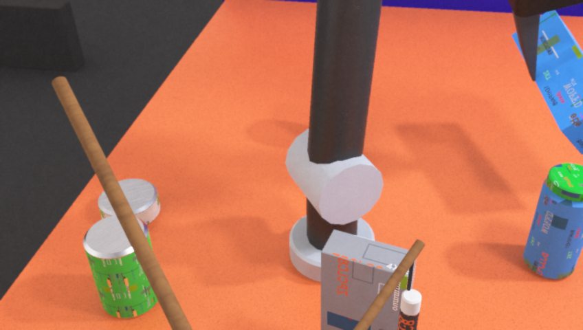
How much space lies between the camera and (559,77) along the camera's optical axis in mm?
813

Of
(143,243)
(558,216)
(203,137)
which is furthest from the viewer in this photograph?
(203,137)

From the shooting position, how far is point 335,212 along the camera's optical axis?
72.1cm

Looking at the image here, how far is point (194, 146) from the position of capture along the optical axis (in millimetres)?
1048

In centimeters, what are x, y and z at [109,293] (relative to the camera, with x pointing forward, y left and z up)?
(72.2, 21.3, -15.0)

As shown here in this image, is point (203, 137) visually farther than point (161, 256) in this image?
Yes

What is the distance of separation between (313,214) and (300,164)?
2.76 inches

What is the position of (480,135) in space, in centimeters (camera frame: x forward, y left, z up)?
(105.1, -32.2, 5.0)

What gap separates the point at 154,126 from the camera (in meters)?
1.101

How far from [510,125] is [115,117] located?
1.843m

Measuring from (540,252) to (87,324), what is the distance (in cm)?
56.5

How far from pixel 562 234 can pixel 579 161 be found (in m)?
0.299

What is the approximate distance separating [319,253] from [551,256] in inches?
11.29

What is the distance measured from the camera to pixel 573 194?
70.3cm

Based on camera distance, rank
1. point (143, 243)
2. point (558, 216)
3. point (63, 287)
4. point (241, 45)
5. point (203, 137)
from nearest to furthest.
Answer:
point (143, 243), point (558, 216), point (63, 287), point (203, 137), point (241, 45)

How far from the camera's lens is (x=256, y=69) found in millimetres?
1265

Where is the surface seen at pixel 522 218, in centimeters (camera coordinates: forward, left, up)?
(88.0, -33.0, -7.6)

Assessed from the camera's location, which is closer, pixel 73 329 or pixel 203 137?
pixel 73 329

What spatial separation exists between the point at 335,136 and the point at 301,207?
250 mm

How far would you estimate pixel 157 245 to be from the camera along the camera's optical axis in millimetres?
855

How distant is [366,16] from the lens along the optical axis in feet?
1.990

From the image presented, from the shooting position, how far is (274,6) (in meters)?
1.532

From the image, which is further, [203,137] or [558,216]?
[203,137]
